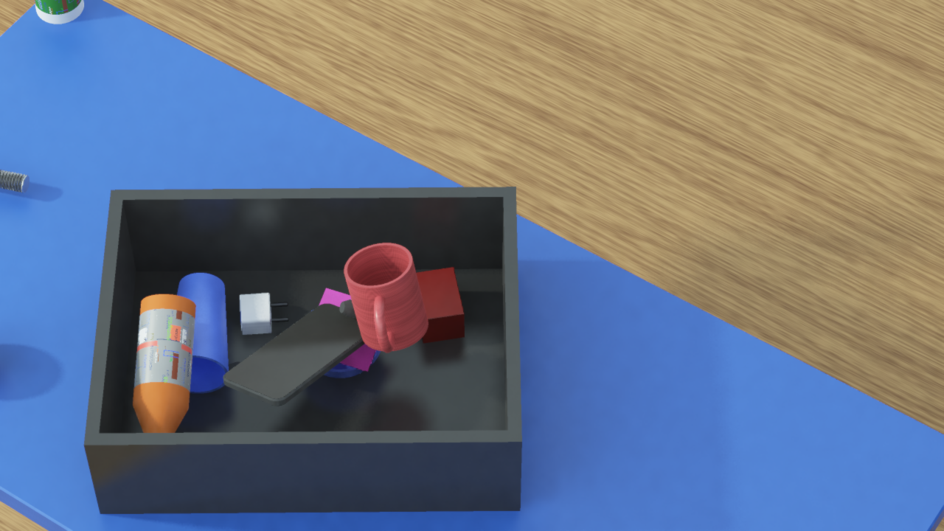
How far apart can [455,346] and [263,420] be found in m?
0.207

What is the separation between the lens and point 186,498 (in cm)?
229.9

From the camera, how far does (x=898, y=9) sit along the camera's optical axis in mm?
3642

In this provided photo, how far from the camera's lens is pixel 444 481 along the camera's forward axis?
228.0 centimetres

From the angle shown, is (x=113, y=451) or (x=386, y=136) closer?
(x=113, y=451)

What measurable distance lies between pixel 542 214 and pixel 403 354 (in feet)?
3.302

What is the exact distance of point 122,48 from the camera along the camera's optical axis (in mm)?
2683

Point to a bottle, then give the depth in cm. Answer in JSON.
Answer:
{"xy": [164, 362], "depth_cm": 229.4}

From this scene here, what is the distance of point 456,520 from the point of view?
231.6 centimetres

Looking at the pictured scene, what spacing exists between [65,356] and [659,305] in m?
0.599

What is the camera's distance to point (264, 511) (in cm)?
231.9

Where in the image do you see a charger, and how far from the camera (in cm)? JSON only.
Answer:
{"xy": [258, 313], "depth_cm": 242.9}

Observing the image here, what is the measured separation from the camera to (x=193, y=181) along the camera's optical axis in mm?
2569

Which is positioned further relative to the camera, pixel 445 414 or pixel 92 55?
pixel 92 55

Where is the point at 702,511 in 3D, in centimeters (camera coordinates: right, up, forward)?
(21.9, -23.4, 232.1)

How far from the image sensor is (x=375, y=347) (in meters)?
2.324

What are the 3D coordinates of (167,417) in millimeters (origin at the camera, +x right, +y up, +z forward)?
(-285, -143, 2283)

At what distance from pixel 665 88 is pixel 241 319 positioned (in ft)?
4.180

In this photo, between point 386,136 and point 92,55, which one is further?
point 386,136
